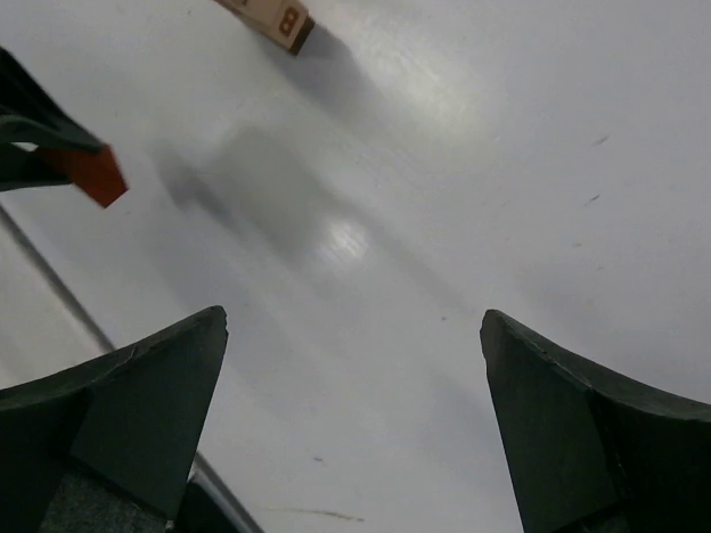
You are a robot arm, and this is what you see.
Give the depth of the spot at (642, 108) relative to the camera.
The spot at (642, 108) sits about 26.1 cm away.
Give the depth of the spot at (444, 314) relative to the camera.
The spot at (444, 314) sits about 31.5 cm away.
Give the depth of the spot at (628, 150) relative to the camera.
The spot at (628, 150) sits about 26.6 cm away.
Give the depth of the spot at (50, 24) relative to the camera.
The spot at (50, 24) sits about 42.4 cm away.
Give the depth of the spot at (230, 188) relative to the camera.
The spot at (230, 188) sits about 36.9 cm away.
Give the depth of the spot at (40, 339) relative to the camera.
The spot at (40, 339) sits about 46.1 cm away.
